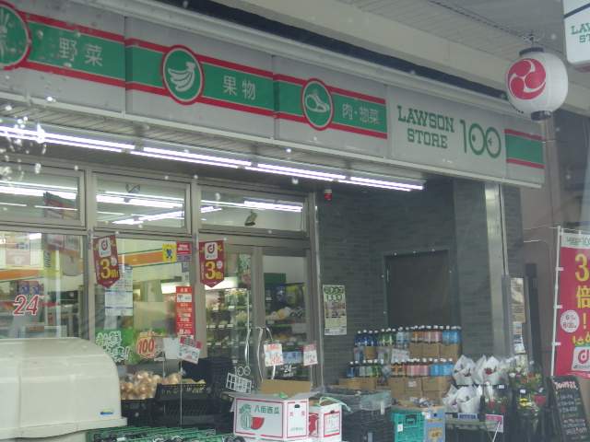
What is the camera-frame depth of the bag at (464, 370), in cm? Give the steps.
Opposite edges: (463, 355), (463, 385)
Real size across the view ≈ 28.3 cm
Size in the image = 385 − 355 = 30 px
Focal length ≈ 1060 px
Depth = focal length × real size / size in the image = 1060 × 28.3 / 30 = 999.9 cm
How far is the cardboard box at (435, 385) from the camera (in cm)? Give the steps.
Opposite edges: (422, 382), (452, 382)
Real size across the view ≈ 29.2 cm
Size in the image = 452 − 422 = 30 px
Depth = focal length × real size / size in the image = 1060 × 29.2 / 30 = 1031.7 cm
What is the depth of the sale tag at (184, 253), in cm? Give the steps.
Opposite edges: (183, 241), (183, 262)
Real size across the view ≈ 18.6 cm
Size in the image = 262 − 241 = 21 px
Depth = focal length × real size / size in the image = 1060 × 18.6 / 21 = 938.9 cm
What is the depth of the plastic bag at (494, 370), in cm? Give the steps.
Opposite edges: (492, 356), (492, 385)
Real size across the view ≈ 26.4 cm
Size in the image = 385 − 356 = 29 px
Depth = focal length × real size / size in the image = 1060 × 26.4 / 29 = 965.0 cm
